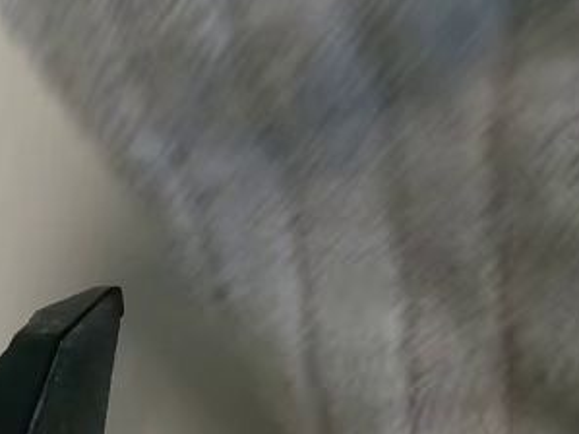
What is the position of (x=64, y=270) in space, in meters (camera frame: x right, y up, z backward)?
(-0.067, -0.016, -0.225)

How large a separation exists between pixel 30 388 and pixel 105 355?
2.6 centimetres

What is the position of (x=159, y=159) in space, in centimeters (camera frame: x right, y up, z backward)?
(-1.7, 0.8, -10.2)

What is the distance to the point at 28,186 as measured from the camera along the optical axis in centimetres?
25.1

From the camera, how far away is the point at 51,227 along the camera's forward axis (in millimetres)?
238

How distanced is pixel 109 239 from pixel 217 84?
5.98 inches

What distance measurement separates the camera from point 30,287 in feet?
0.716

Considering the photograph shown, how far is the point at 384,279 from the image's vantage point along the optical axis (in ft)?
0.309

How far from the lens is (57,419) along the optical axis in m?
0.087

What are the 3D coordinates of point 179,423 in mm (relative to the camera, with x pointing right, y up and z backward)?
(-28, -52, -189)

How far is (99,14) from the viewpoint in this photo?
0.098m

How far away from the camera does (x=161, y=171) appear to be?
0.103 meters

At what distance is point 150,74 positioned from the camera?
0.320 ft

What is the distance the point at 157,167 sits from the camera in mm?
103
